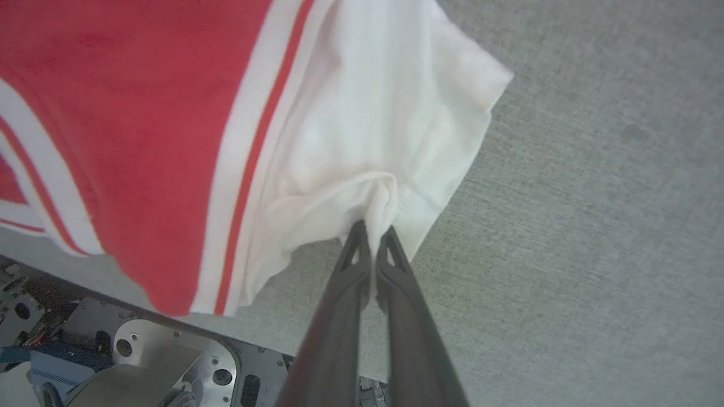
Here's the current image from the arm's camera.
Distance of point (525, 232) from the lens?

10.6 cm

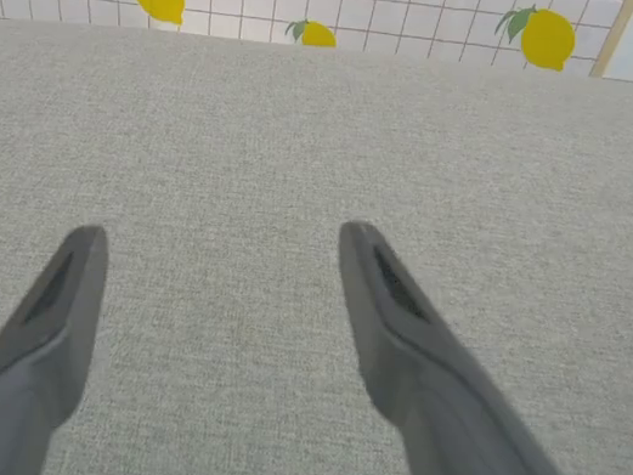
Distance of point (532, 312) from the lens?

24.6 cm

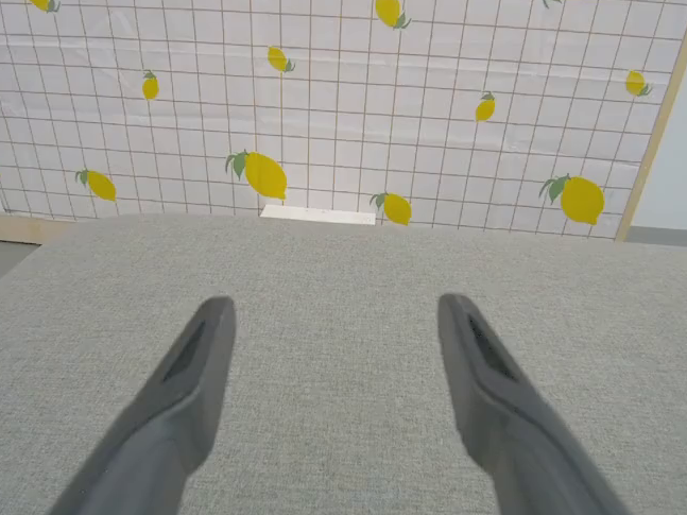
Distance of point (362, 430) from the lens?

26.4 cm

